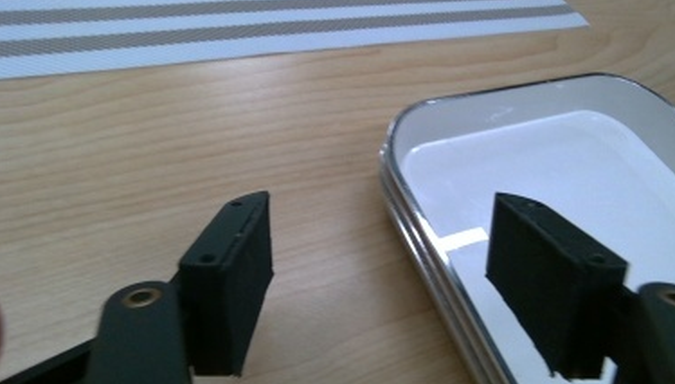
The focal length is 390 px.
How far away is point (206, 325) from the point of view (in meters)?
0.069

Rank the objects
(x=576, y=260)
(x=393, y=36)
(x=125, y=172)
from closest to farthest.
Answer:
1. (x=576, y=260)
2. (x=125, y=172)
3. (x=393, y=36)

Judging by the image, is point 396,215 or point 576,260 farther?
point 396,215

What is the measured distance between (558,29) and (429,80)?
129 millimetres

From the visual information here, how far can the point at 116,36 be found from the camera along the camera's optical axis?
7.52 inches

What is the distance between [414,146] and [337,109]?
0.042 meters

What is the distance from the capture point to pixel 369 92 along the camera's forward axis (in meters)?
0.199

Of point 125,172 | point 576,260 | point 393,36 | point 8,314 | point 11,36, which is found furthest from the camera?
point 393,36

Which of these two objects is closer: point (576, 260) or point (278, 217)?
point (576, 260)

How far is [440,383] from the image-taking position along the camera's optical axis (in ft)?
0.412

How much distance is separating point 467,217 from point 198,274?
0.123 m

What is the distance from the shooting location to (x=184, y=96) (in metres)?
0.177

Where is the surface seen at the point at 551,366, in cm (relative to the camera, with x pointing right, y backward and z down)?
(4.2, -7.5, 3.4)

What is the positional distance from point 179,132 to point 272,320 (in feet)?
0.291

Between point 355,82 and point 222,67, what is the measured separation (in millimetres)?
66

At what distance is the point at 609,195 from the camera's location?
0.590 feet

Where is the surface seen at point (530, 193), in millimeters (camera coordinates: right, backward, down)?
(87, -173, 1)

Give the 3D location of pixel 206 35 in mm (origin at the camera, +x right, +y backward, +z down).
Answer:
(-67, -203, -80)

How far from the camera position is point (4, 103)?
160 mm

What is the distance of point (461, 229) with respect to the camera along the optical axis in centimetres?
15.9

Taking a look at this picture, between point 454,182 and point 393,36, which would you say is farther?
point 393,36

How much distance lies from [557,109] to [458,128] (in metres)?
0.061

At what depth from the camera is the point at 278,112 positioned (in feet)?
0.593
